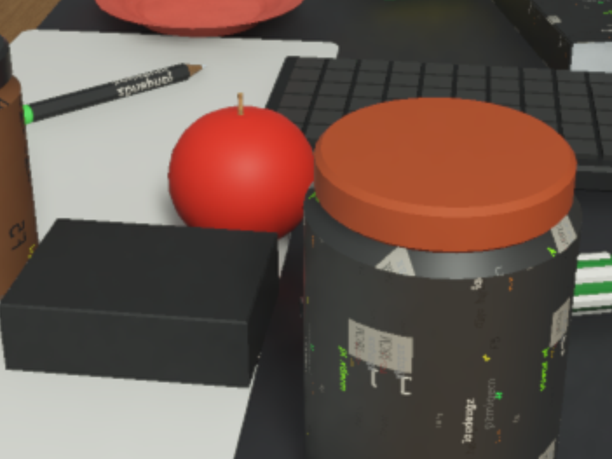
From where the picture was taken, pixel (342, 227) is about 0.365 m away.
The depth of pixel (37, 266) exceeds that of pixel (448, 246) by 0.149 m.
Between the box located at (143, 302) and pixel (558, 290), the one more in the foreground is pixel (558, 290).
Between pixel (295, 231) and pixel (482, 417), the lens is nearest to pixel (482, 417).
